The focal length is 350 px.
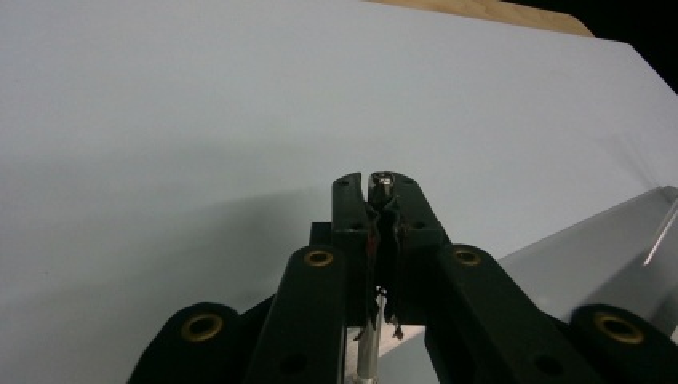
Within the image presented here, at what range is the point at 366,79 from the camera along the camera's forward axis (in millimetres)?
200

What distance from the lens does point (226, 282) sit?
0.379 ft

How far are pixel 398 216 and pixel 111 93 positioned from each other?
12.1cm

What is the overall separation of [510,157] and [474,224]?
7.0 centimetres

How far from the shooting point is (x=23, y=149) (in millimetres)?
111

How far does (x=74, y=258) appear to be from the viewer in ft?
0.335

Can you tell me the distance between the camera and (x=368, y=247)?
7.9cm

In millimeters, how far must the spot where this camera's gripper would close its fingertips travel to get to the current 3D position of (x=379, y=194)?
21

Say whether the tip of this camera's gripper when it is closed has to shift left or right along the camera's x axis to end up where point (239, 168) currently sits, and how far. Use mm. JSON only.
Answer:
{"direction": "left", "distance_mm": 49}

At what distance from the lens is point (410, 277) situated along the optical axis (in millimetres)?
78

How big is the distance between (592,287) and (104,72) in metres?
0.256

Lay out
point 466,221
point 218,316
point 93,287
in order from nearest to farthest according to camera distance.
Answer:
point 218,316 → point 93,287 → point 466,221

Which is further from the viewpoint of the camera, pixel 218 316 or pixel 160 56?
pixel 160 56

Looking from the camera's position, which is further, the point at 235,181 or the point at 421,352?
the point at 235,181

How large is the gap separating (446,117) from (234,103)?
4.99 inches

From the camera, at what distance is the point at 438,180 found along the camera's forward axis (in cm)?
18.1

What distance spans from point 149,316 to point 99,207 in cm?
3.9

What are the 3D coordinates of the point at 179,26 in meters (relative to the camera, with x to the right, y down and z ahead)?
(-0.075, -0.079, 0.163)

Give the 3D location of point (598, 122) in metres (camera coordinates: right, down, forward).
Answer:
(0.227, -0.061, 0.300)

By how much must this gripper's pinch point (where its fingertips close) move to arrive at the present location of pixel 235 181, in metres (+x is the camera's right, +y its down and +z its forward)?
(-0.050, -0.012, 0.022)

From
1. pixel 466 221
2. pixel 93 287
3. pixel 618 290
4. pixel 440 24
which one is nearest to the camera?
pixel 93 287

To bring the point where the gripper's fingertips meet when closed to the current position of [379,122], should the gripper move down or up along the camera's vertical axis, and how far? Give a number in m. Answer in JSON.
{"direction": "up", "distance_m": 0.045}

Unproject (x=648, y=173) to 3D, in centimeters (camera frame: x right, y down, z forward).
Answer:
(25.9, -1.6, 28.9)

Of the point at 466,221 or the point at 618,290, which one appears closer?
the point at 466,221

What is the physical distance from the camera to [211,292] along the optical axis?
112 mm

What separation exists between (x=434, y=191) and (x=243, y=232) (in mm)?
98

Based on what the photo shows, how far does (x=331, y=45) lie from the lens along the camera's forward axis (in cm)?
20.2
